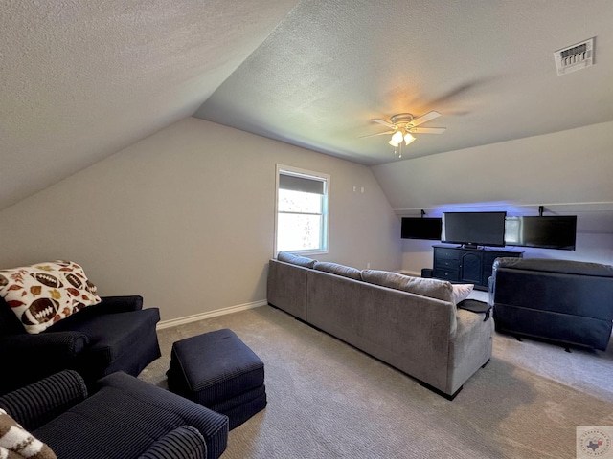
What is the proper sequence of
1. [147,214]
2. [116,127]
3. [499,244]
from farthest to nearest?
[499,244] → [147,214] → [116,127]

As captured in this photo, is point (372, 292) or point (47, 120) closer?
point (47, 120)

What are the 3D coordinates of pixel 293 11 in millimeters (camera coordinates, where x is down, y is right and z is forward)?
(-1333, -79, 1511)

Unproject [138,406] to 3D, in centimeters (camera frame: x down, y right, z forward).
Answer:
(81, -77, 113)

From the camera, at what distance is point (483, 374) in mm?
2150

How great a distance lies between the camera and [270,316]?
3.36 metres

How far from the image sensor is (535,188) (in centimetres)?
408

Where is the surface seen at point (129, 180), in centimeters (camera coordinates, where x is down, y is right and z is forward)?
(-54, -195, 272)

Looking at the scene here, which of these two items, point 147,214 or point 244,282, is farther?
point 244,282

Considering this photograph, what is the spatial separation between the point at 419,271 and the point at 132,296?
602 cm

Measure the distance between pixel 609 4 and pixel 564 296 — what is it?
2438 mm

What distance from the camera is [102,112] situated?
61.0 inches

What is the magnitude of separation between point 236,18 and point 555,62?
2.36m

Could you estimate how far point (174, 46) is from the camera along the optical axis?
1270 millimetres

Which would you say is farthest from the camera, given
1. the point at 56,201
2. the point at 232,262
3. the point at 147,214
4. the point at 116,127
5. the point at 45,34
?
the point at 232,262

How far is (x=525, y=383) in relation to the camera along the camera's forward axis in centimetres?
203

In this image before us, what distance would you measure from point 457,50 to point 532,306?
8.76 ft

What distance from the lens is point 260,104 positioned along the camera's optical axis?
9.00 feet

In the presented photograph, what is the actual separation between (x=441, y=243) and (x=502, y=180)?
2019 mm

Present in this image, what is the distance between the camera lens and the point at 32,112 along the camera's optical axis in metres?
1.11

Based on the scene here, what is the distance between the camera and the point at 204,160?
3.21m

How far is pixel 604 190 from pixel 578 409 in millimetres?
3528

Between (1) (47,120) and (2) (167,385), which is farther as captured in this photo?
(2) (167,385)
